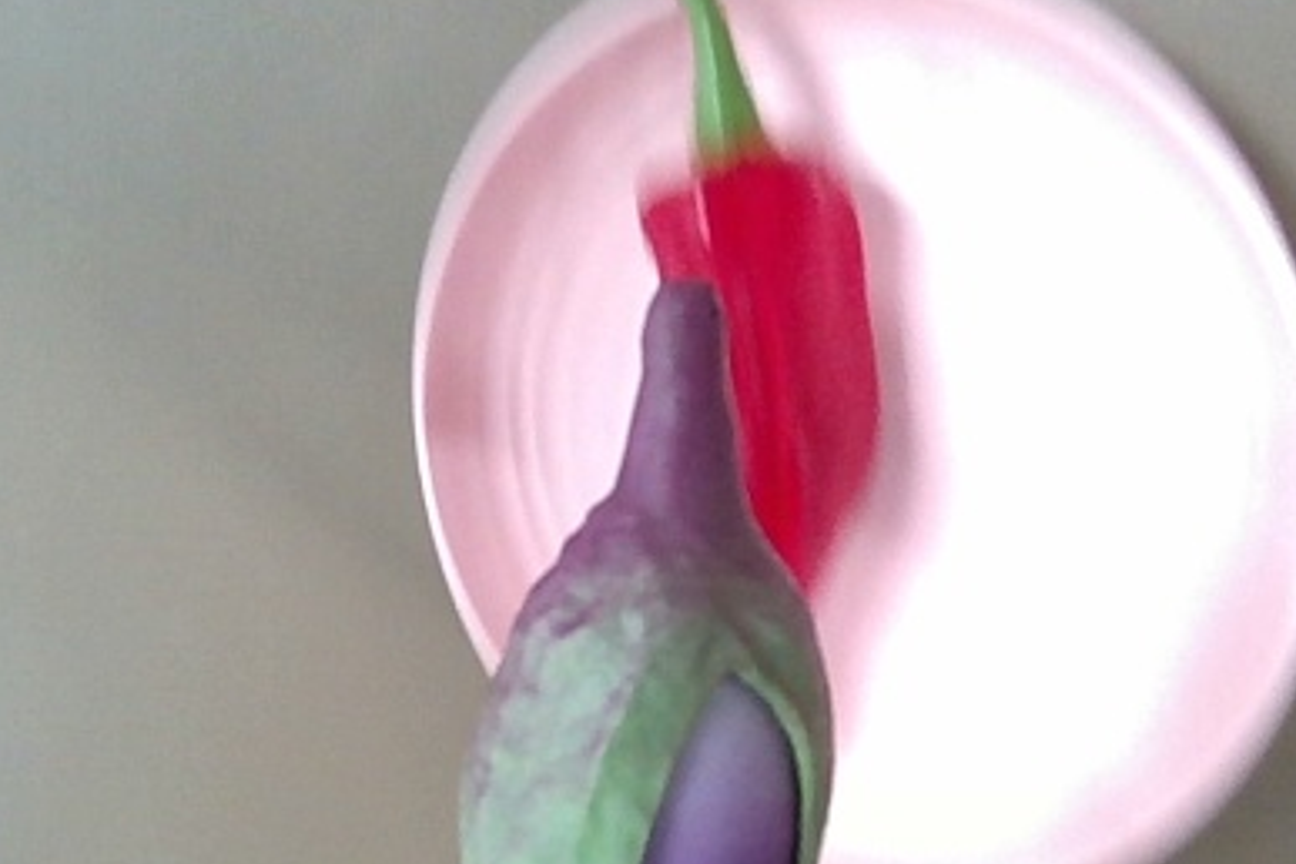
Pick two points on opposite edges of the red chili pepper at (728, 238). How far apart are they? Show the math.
Physical size ≈ 4.2 cm
Endpoints: (657, 267), (846, 191)
Apparent size = sqrt((846 - 657)^2 + (267 - 191)^2) = 204 px
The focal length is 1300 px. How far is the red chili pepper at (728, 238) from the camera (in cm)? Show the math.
Distance = focal length * physical size / apparent size = 1300 * 4.2 / 204 = 26.8 cm
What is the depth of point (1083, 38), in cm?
22.0
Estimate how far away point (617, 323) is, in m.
0.294
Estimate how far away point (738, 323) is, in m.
0.259
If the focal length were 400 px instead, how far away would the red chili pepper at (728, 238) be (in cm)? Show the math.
Distance = focal length * physical size / apparent size = 400 * 4.2 / 204 = 8.2 cm
